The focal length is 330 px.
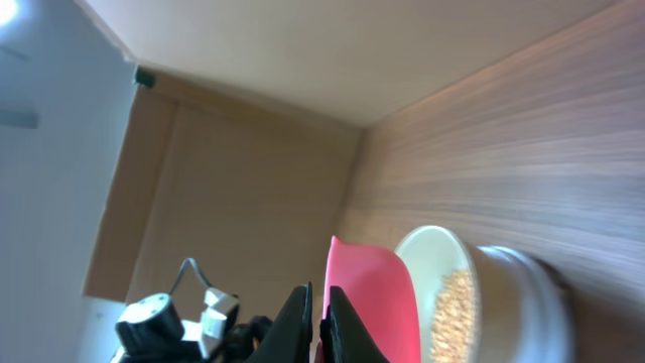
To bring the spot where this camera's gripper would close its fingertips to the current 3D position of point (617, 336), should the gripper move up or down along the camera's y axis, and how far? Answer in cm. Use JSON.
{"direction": "down", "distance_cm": 8.1}

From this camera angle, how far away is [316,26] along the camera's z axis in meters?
0.528

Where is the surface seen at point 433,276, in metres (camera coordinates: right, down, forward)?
(0.137, 0.114, 0.388)

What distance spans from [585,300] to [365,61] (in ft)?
1.582

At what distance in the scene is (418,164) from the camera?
2.080 feet

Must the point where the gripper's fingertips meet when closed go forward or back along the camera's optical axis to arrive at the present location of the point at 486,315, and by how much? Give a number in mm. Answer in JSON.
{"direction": "forward", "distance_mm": 156}

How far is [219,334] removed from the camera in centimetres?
39.7

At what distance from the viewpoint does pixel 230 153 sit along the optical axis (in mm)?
1065

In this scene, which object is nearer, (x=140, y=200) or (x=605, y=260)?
(x=605, y=260)

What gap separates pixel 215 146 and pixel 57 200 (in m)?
2.165

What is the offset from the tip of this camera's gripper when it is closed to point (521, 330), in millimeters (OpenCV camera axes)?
(170, 90, 177)

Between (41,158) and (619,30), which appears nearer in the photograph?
(619,30)

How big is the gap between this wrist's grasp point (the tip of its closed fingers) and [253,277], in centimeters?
104.7

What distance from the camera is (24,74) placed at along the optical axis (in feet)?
7.840

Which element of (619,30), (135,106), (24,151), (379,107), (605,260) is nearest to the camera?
(605,260)

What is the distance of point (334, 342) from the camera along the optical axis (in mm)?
65

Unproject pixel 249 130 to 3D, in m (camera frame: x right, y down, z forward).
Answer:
(-0.227, -0.165, 1.069)

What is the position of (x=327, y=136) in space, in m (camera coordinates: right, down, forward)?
(0.027, -0.148, 1.093)

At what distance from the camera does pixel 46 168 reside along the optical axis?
2431 millimetres

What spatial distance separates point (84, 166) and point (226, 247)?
2.058 m

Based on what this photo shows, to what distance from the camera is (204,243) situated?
1.063m

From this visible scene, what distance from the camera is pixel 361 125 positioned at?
3.465 ft

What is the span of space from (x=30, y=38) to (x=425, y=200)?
3.127m

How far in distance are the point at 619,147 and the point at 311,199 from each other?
34.08 inches

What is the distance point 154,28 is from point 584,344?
0.889m

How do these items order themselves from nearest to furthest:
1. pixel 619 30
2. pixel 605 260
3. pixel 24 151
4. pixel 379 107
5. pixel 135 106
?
pixel 605 260
pixel 619 30
pixel 379 107
pixel 135 106
pixel 24 151
